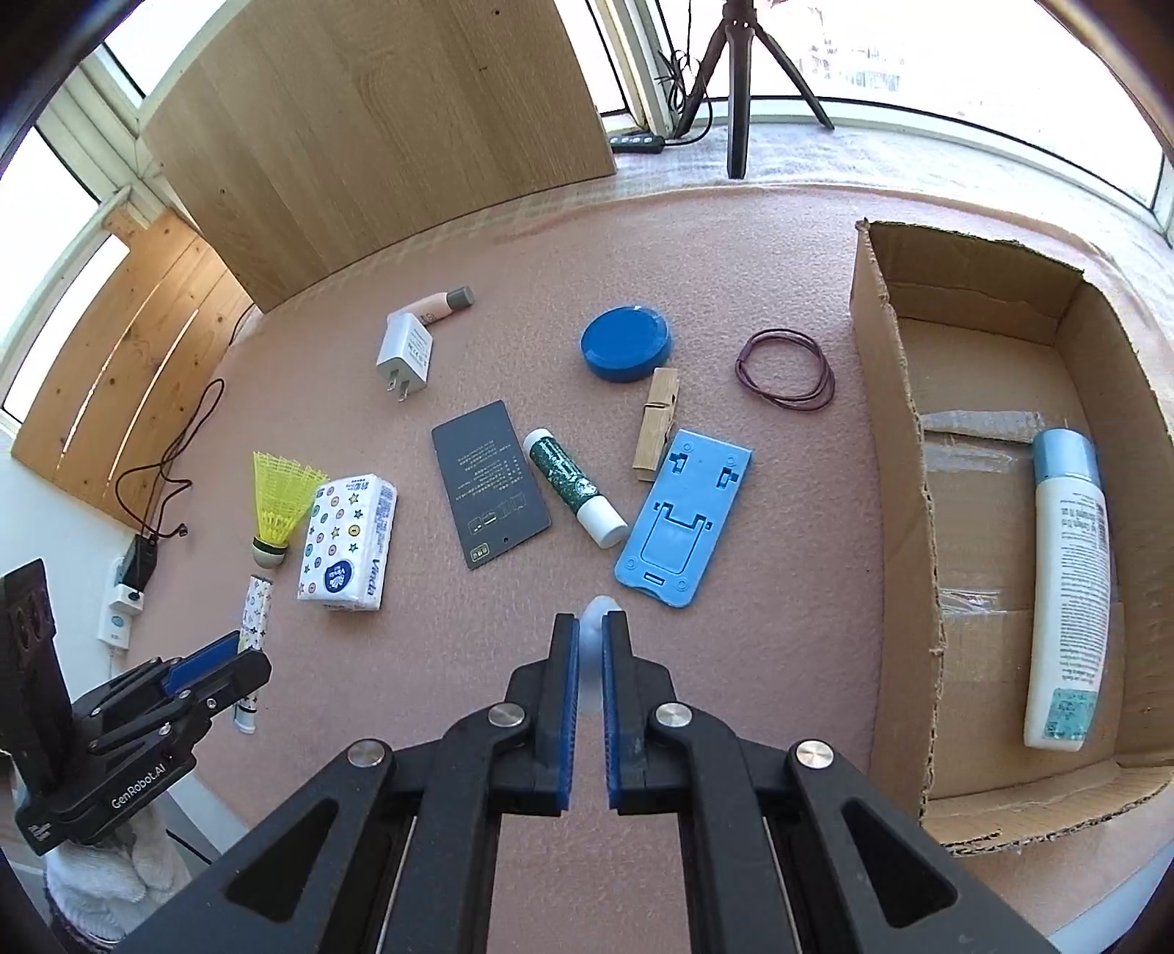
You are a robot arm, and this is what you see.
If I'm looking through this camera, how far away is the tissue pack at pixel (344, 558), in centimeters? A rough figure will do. About 22 centimeters.
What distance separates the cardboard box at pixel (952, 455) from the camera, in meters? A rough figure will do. About 0.16 meters.
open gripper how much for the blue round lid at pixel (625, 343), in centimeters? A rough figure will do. About 5 centimeters.
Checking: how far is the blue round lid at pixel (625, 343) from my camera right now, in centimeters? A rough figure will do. About 23 centimeters.
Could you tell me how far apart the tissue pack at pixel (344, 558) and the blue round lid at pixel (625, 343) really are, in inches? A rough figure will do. About 7 inches.
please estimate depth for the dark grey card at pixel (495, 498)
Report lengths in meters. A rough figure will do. About 0.23 meters.
